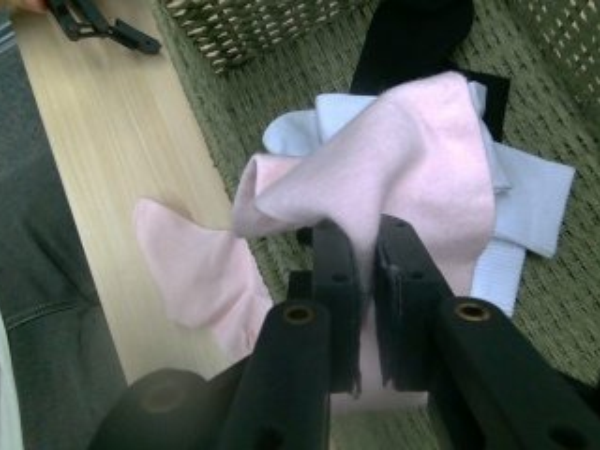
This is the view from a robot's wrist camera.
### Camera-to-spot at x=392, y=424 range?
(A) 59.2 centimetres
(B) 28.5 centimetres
(B)

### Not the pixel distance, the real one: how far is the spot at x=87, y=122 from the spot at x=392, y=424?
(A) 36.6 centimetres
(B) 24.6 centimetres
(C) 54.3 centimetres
(A)

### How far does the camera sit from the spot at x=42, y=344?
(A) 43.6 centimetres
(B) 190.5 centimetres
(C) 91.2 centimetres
(A)

